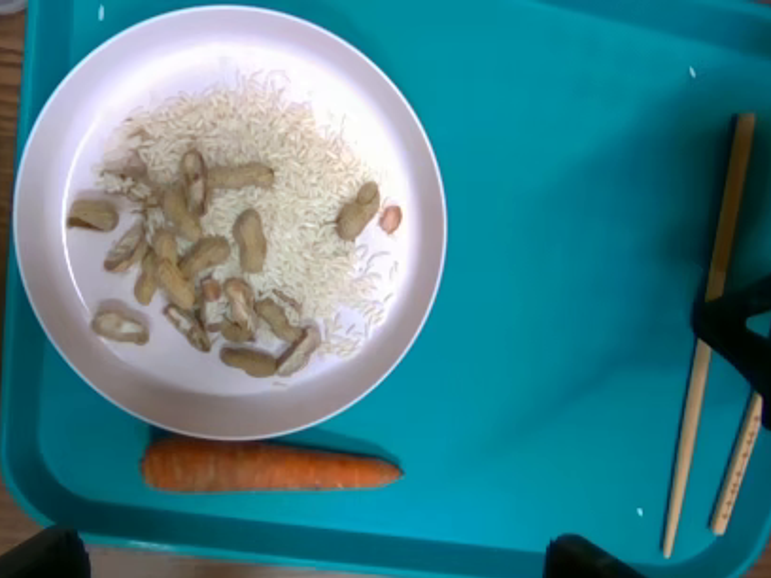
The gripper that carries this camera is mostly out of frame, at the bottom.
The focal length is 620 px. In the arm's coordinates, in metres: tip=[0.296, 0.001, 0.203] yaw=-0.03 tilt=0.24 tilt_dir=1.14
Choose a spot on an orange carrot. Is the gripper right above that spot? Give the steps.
Orange carrot: pixel (191, 465)
Going straight down, the gripper lands at: (275, 314)
Gap right in the image ≈ -0.039 m
Gap up in the image ≈ -0.069 m
Image right, in the arm's axes = (cos(yaw), sin(yaw)) = (cos(-0.03), sin(-0.03)) = (1.000, -0.030)
Image up, in the arm's axes = (-sin(yaw), cos(yaw)) = (0.030, 1.000)
Move = gap right * image right + gap up * image up = -0.039 * (1.000, -0.030) + (-0.069) * (0.030, 1.000) = (-0.041, -0.068) m
New position = tip + move = (0.296, 0.001) + (-0.041, -0.068) = (0.255, -0.067) m
Distance to move = sqrt((-0.041)^2 + (-0.068)^2) = 0.079 m
Lined up (within 0.02 m)? 0.079 >= 0.02, so no
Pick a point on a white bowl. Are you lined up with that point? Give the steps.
White bowl: pixel (199, 46)
Going straight down, the gripper lands at: (275, 314)
Gap right in the image ≈ -0.031 m
Gap up in the image ≈ 0.114 m
Image right, in the arm's axes = (cos(yaw), sin(yaw)) = (cos(-0.03), sin(-0.03)) = (1.000, -0.030)
Image up, in the arm's axes = (-sin(yaw), cos(yaw)) = (0.030, 1.000)
Move = gap right * image right + gap up * image up = -0.031 * (1.000, -0.030) + 0.114 * (0.030, 1.000) = (-0.028, 0.115) m
New position = tip + move = (0.296, 0.001) + (-0.028, 0.115) = (0.268, 0.116) m
Distance to move = sqrt((-0.028)^2 + 0.115^2) = 0.118 m
Lined up (within 0.02 m)? 0.118 >= 0.02, so no
